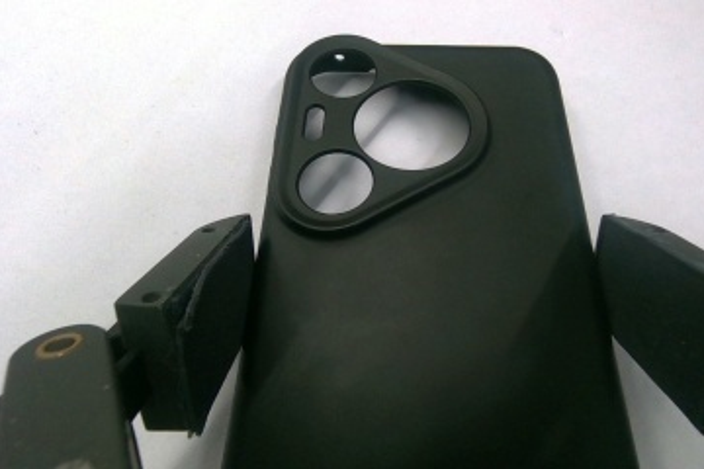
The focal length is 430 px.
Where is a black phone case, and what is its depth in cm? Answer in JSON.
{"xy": [429, 362], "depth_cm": 7.7}
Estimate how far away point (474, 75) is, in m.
0.108
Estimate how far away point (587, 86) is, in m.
0.130
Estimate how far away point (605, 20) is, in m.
0.143
